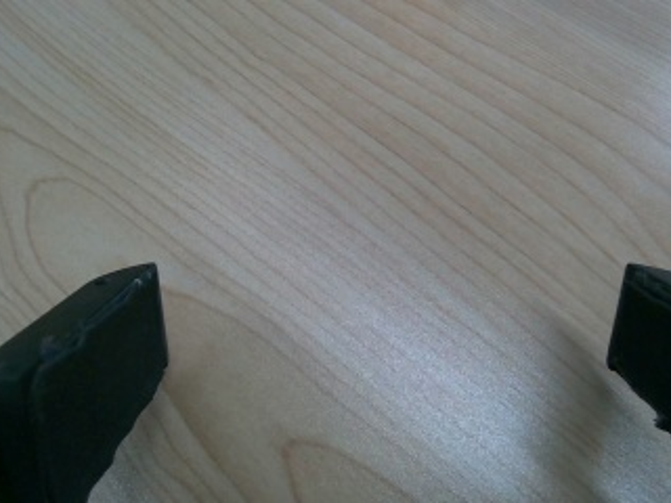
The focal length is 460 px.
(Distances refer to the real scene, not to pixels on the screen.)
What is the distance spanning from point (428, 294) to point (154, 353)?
0.062m

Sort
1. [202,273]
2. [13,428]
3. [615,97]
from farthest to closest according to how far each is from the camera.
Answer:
[615,97]
[202,273]
[13,428]

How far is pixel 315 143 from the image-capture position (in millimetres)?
132

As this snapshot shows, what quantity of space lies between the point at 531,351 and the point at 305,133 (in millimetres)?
85

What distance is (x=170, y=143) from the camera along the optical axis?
13.3cm

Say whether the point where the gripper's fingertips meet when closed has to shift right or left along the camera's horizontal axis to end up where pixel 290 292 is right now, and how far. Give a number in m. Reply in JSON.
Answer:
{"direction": "left", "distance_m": 0.022}

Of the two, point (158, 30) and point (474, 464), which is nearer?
point (474, 464)

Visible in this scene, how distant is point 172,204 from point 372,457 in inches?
3.19

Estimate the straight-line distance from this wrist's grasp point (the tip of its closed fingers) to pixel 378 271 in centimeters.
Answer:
0.4

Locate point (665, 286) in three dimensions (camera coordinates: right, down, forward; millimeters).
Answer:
(55, 6, 74)

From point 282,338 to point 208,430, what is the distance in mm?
25

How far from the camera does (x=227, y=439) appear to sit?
9.5 cm

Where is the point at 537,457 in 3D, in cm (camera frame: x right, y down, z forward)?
(4.2, 4.3, 9.2)

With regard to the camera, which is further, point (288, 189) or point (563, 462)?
point (288, 189)

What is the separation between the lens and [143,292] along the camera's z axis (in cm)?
7.7

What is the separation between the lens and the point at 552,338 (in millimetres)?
104

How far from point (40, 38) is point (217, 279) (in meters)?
0.116

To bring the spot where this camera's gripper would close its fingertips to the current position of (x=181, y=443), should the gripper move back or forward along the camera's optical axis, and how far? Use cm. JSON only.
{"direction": "back", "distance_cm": 1.7}

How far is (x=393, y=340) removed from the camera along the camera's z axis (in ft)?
0.343

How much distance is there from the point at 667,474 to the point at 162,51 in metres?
0.179

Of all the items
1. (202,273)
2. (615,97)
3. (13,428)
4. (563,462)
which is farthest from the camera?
(615,97)

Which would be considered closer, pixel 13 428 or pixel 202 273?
pixel 13 428

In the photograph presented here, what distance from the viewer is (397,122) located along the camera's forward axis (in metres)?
0.136

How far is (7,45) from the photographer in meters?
0.155

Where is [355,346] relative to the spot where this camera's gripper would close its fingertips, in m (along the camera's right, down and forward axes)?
(-0.007, 0.013, -0.008)

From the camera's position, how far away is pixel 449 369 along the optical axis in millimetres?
101

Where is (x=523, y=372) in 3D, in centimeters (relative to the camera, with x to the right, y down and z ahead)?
(4.2, 2.7, 10.1)
